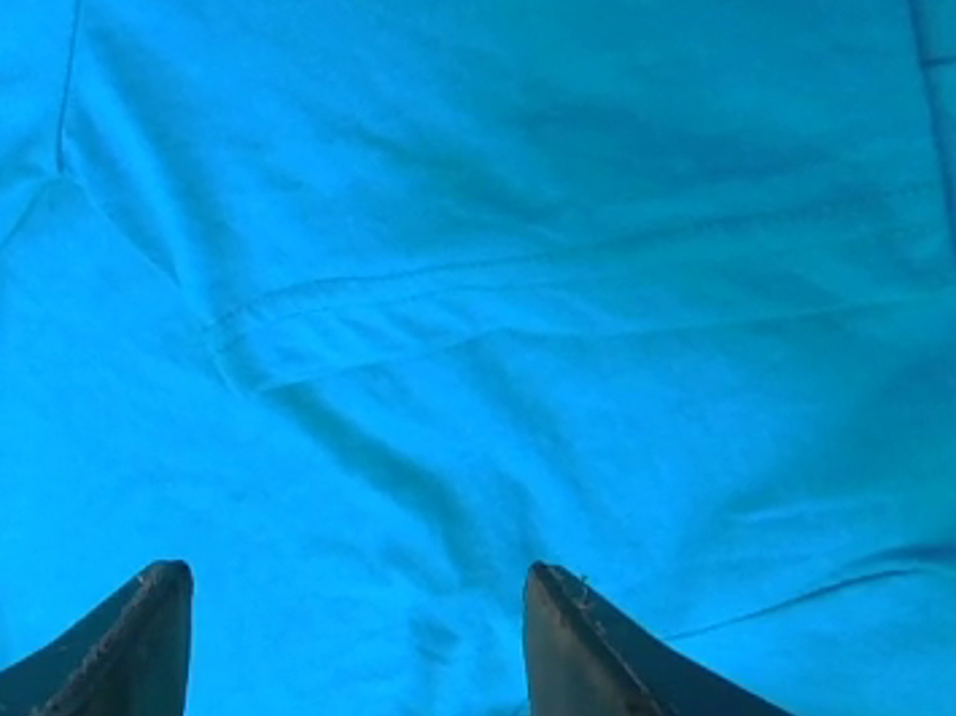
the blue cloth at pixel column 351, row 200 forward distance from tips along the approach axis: 10.9 centimeters
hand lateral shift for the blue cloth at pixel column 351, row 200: 0.1 centimeters left
